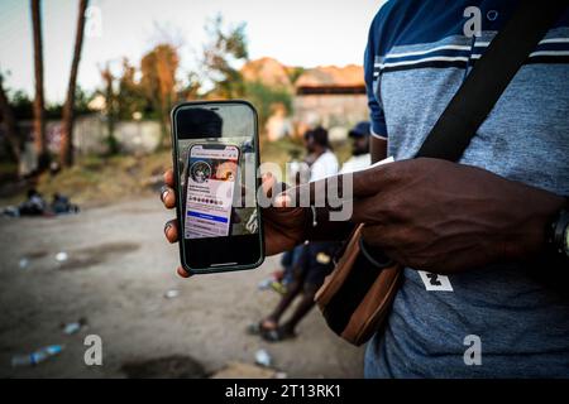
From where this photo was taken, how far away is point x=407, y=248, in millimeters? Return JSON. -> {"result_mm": 329}
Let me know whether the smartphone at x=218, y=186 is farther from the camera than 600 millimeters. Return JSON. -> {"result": false}
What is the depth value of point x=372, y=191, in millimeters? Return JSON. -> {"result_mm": 329}
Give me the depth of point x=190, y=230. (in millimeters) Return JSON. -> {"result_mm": 387}
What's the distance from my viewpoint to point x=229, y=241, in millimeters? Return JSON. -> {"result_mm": 391}
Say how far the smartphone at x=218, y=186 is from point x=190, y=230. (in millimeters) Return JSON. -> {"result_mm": 46}
